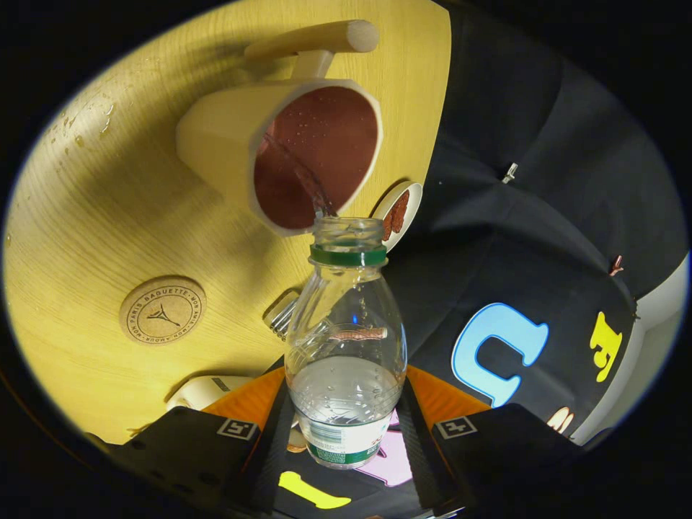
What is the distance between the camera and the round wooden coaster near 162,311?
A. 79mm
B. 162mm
B

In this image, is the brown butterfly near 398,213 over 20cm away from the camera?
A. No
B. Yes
B

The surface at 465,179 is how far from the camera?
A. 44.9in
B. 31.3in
B

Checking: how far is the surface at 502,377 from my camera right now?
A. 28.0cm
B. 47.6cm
B

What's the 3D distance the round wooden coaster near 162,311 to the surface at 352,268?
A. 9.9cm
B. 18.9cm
B

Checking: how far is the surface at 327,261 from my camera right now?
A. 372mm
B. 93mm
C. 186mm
B

